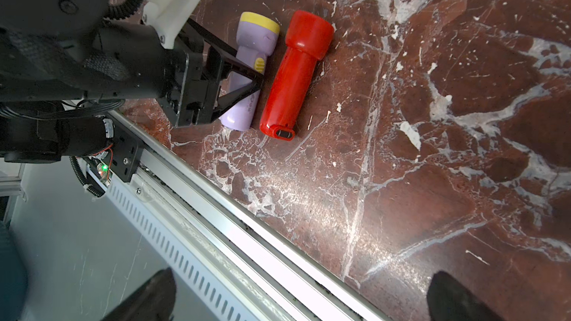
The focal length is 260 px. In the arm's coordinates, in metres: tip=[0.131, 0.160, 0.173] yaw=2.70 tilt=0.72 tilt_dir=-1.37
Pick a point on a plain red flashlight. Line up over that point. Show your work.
Plain red flashlight: at (308, 36)
Spot straight below the gripper: (382, 209)
Offset right in the picture ≈ -0.057 m
Offset up in the picture ≈ 0.152 m
Picture right, in the arm's axes = (cos(yaw), sin(yaw)) = (cos(2.70), sin(2.70)) = (-0.904, 0.427)
Picture up, in the arm's axes = (-sin(yaw), cos(yaw)) = (-0.427, -0.904)
Move = offset right × picture right + offset up × picture up = -0.057 × (-0.904, 0.427) + 0.152 × (-0.427, -0.904) = (-0.013, -0.162) m
Goal = tip + move = (0.131, 0.160) + (-0.013, -0.162) = (0.118, -0.002) m
Distance to move = √((-0.013)² + (-0.162)²) = 0.163 m
Lined up before the move (within 0.02 m)? 0.163 ≥ 0.02, so no
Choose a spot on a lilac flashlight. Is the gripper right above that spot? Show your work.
Lilac flashlight: at (258, 32)
Spot straight below the gripper: (382, 209)
Offset right in the picture ≈ -0.115 m
Offset up in the picture ≈ 0.169 m
Picture right, in the arm's axes = (cos(yaw), sin(yaw)) = (cos(2.70), sin(2.70)) = (-0.904, 0.427)
Picture up, in the arm's axes = (-sin(yaw), cos(yaw)) = (-0.427, -0.904)
Move = offset right × picture right + offset up × picture up = -0.115 × (-0.904, 0.427) + 0.169 × (-0.427, -0.904) = (0.032, -0.202) m
Goal = tip + move = (0.131, 0.160) + (0.032, -0.202) = (0.163, -0.042) m
Distance to move = √(0.032² + (-0.202)²) = 0.205 m
Lined up (within 0.02 m)? 0.205 ≥ 0.02, so no
